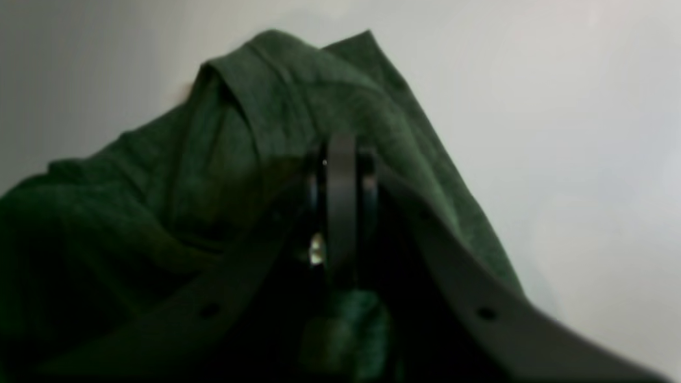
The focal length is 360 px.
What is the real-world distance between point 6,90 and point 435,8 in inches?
10.99

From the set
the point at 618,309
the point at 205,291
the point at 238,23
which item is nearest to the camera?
the point at 205,291

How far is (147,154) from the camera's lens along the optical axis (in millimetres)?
179

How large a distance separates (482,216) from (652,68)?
0.092m

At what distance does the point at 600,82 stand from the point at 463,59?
0.057 meters

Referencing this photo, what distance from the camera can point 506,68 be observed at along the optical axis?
0.513ft

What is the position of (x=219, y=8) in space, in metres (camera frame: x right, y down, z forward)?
(-0.069, -0.104, 0.199)

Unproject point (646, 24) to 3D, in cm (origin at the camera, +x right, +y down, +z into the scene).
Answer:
(12.8, -7.0, 14.3)

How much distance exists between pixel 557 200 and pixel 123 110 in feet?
0.775

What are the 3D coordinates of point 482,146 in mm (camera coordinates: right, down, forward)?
(63, -20, 156)

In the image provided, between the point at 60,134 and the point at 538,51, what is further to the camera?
the point at 60,134

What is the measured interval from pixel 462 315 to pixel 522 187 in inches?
4.40

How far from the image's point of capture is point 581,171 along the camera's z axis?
14.3cm

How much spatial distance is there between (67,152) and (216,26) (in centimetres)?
12.3

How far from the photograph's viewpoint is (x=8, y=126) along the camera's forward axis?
23.5 centimetres

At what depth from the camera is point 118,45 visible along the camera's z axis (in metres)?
0.217

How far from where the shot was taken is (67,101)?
0.738ft

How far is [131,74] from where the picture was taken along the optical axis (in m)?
0.213

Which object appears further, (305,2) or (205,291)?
(305,2)

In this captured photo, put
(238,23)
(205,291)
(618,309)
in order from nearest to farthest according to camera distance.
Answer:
(205,291), (618,309), (238,23)

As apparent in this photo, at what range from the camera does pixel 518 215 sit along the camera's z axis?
0.148 m

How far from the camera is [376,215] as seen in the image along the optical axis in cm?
9.5
